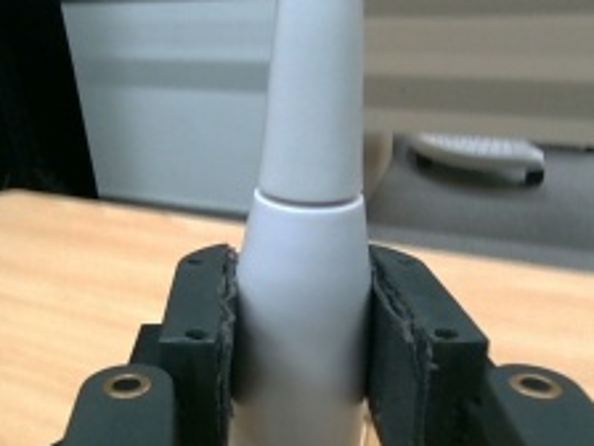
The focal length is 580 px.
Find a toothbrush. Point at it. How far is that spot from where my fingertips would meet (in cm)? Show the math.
Where the fingertips would meet: pixel (291, 291), depth ≈ 11.2 cm
Toothbrush: pixel (303, 264), depth ≈ 8.8 cm
Forward = object depth − fingertip depth = 8.8 − 11.2 = -2.4 cm
Right of the fingertips ≈ 0.0 cm
Down from the fingertips ≈ -0.5 cm
Total distance = √(forward² + right² + down²) = √((-2.4)² + 0.0² + (-0.5)²) = 2.5 cm
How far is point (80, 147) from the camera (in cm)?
163.0
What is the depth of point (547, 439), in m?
0.061
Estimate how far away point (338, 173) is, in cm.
8.6
